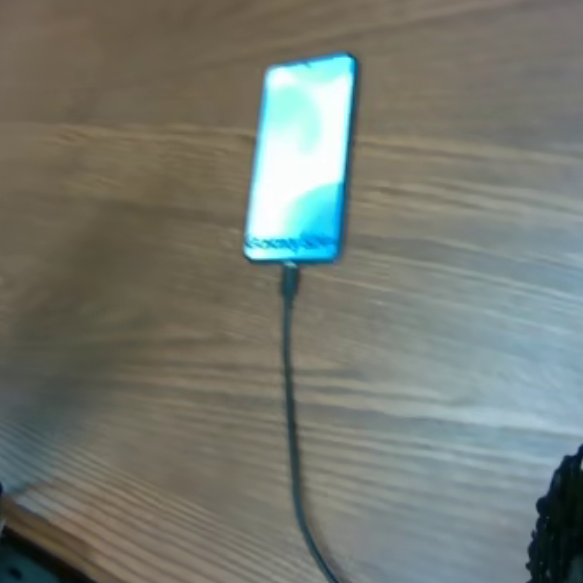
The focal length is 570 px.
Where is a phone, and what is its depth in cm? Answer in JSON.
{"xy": [302, 149], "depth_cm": 41.8}
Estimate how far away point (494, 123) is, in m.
0.365
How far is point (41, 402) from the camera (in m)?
0.498
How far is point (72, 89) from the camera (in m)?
0.571
